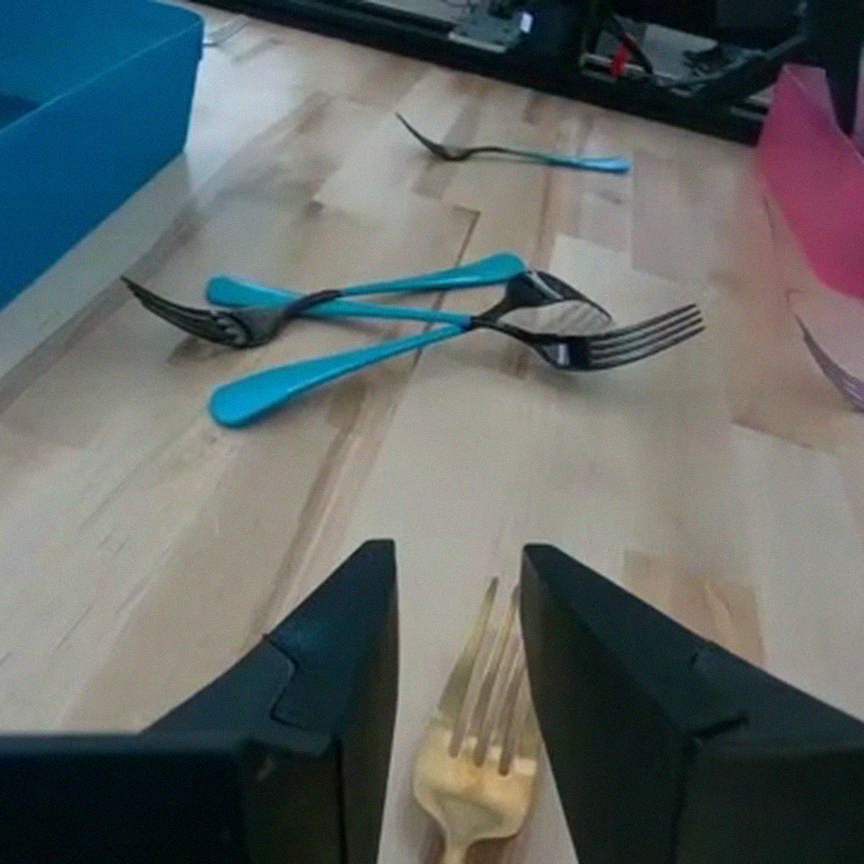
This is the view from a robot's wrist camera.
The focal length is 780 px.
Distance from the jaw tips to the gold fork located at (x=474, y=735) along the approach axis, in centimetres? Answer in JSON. {"estimate_cm": 6.0}
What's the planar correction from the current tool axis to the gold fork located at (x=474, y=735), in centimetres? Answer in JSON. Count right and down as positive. {"right_cm": 1.0, "down_cm": 8.0}
